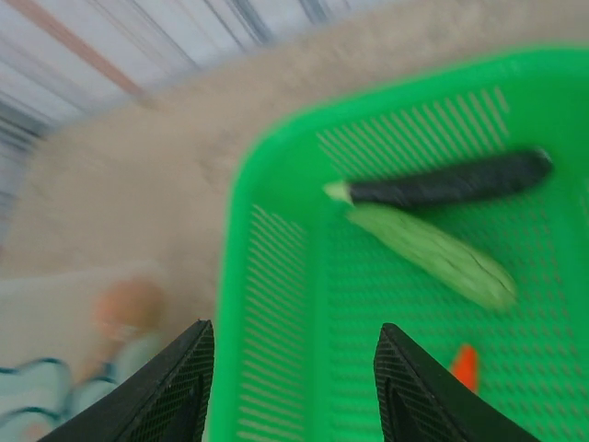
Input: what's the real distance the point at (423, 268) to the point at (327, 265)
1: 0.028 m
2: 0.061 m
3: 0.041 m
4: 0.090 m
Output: 4: 0.090 m
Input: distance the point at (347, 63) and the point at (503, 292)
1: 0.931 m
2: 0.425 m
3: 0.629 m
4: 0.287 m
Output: 4: 0.287 m
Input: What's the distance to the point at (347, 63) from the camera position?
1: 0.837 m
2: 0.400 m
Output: 2: 0.400 m
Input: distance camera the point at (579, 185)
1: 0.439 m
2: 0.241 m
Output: 2: 0.241 m
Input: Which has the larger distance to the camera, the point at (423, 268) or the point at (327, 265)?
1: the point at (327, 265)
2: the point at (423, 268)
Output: 1: the point at (327, 265)
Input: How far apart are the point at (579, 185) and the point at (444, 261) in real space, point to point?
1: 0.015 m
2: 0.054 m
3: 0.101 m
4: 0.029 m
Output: 3: 0.101 m
